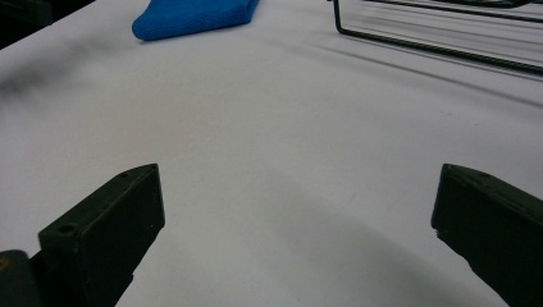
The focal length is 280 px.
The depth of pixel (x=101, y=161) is 22.2 cm.
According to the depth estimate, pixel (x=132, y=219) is 7.3 cm from the camera.
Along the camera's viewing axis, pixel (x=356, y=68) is 21.6 cm out.
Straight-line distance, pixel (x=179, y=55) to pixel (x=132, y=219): 26.7 cm.
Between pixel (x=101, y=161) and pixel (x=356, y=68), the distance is 21.5 cm.
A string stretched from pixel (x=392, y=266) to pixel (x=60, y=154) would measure 27.1 cm.
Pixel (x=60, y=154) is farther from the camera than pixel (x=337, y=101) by 4.4 cm.
